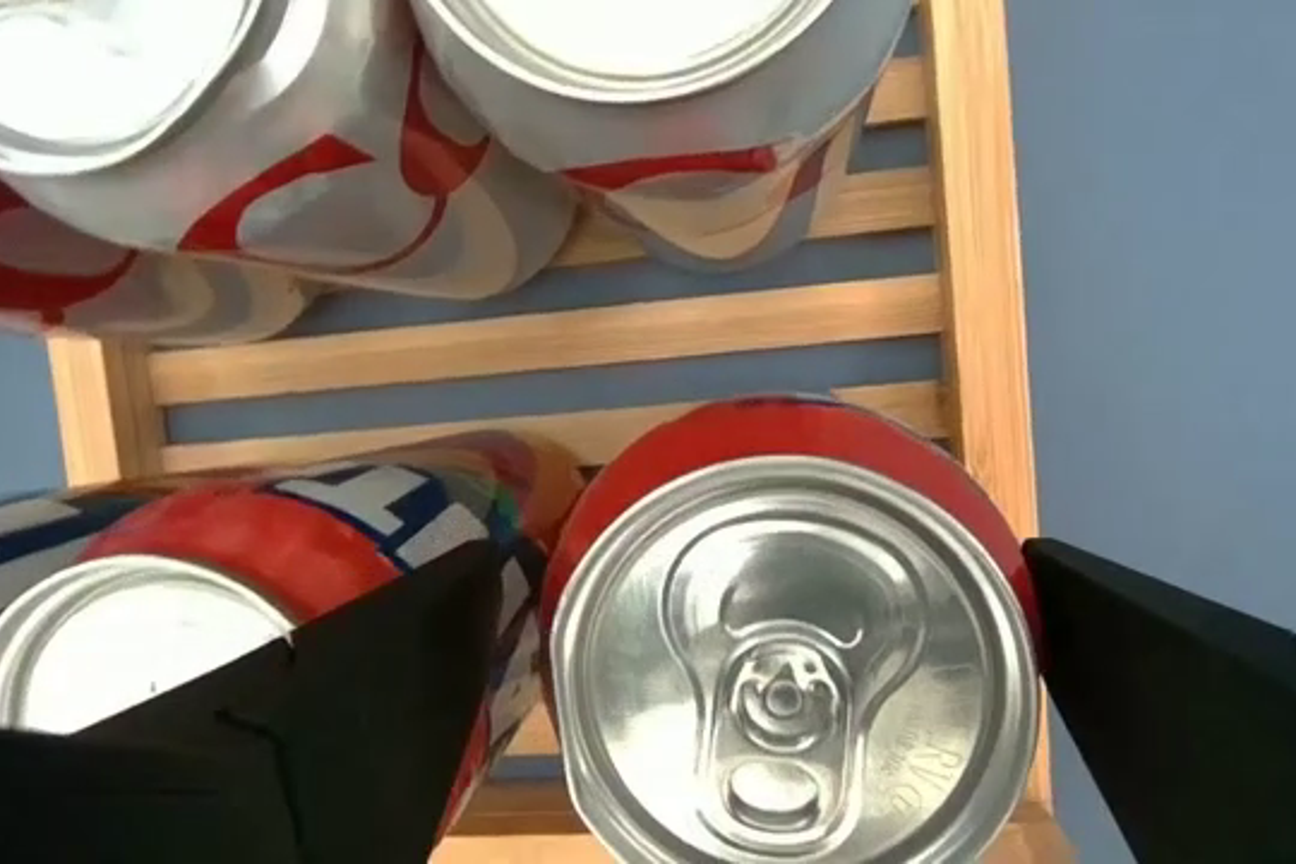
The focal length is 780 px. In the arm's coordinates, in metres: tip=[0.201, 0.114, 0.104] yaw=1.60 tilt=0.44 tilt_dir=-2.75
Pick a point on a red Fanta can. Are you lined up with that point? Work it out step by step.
Red Fanta can: pixel (790, 673)
Going straight down, the gripper lands at: (760, 574)
Error right in the picture ~ 0.005 m
Error up in the picture ~ -0.010 m
Picture right, in the arm's axes = (cos(yaw), sin(yaw)) = (cos(1.60), sin(1.60)) = (-0.029, 1.000)
Picture up, in the arm's axes = (-sin(yaw), cos(yaw)) = (-1.000, -0.029)
Move = error right * picture right + error up * picture up = 0.005 * (-0.029, 1.000) + (-0.010) * (-1.000, -0.029) = (0.010, 0.005) m
Target = tip + move = (0.201, 0.114) + (0.010, 0.005) = (0.211, 0.119) m
Distance to move = sqrt(0.010**2 + 0.005**2) = 0.011 m
Lined up (within 0.02 m)? 0.011 < 0.02, so yes
